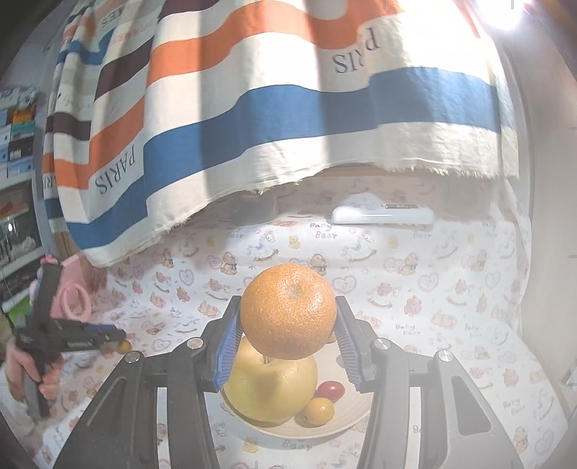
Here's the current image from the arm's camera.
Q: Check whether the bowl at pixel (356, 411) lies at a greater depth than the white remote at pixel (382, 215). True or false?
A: false
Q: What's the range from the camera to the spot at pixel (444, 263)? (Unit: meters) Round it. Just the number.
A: 0.26
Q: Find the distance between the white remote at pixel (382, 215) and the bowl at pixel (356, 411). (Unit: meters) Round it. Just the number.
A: 0.23
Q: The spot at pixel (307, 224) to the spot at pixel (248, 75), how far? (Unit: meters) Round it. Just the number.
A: 0.21
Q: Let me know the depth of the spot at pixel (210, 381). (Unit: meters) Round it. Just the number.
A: 0.06
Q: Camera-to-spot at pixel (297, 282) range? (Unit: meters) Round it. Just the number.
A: 0.10
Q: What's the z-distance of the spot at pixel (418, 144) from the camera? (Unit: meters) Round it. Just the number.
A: 0.18
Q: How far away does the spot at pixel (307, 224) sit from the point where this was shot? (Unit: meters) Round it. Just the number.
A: 0.30
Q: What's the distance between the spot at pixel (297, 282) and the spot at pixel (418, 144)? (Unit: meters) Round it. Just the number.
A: 0.19
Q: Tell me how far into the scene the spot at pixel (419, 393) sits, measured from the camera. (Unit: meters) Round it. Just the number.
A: 0.17
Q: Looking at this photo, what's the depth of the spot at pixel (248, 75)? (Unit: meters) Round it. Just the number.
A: 0.18
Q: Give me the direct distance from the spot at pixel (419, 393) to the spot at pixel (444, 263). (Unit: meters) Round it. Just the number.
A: 0.19
